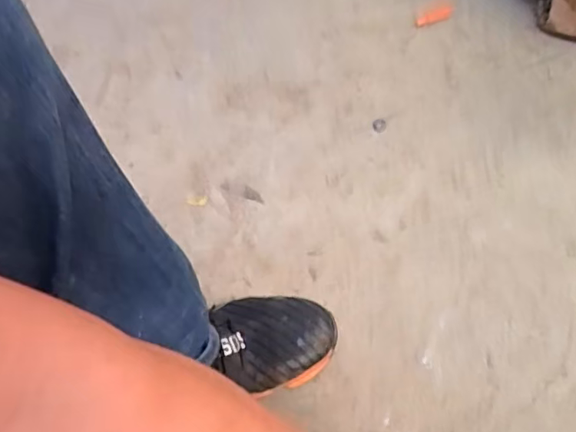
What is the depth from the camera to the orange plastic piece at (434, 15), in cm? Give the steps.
Edges: (415, 21), (453, 8)
Physical size parallel to the image plane ≈ 5.3 cm
Apparent size = √((453 - 415)² + (21 - 8)²) = 40 px
Focal length ≈ 490 px
Depth = focal length × physical size / apparent size = 490 × 5.3 / 40 = 64.9 cm
